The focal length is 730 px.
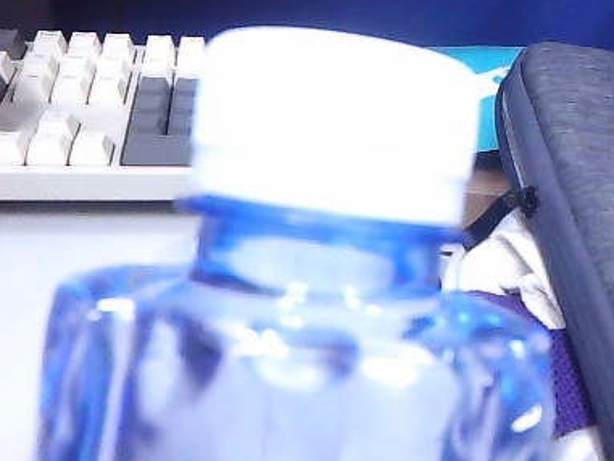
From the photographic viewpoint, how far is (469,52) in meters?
0.493

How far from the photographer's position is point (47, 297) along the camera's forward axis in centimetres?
33.1

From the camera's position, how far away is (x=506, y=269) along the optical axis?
0.856 ft

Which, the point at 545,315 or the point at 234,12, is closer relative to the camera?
the point at 545,315

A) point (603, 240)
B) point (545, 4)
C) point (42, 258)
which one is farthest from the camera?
point (545, 4)

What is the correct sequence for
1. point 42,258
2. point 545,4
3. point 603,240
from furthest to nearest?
point 545,4
point 42,258
point 603,240

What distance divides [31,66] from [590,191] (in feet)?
1.077

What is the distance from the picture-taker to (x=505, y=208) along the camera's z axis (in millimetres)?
266

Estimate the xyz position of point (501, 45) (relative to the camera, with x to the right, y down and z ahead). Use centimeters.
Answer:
(14.1, -13.3, 51.6)

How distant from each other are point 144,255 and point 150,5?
224 mm

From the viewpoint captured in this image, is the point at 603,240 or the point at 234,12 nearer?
the point at 603,240

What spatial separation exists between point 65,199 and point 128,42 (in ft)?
0.440

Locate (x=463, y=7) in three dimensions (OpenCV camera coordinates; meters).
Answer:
(0.109, -0.157, 0.502)

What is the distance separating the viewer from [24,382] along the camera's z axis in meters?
0.286

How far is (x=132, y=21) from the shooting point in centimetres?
51.6

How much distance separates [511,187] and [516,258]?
1.38 inches

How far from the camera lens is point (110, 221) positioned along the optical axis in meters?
0.388

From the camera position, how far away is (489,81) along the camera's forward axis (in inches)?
16.68

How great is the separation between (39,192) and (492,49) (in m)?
0.309

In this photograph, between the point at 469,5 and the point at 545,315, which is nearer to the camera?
the point at 545,315

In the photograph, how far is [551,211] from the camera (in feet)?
0.809

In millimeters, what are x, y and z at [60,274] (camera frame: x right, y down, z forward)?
(-112, 20, 346)

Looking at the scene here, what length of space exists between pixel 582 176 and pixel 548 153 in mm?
20
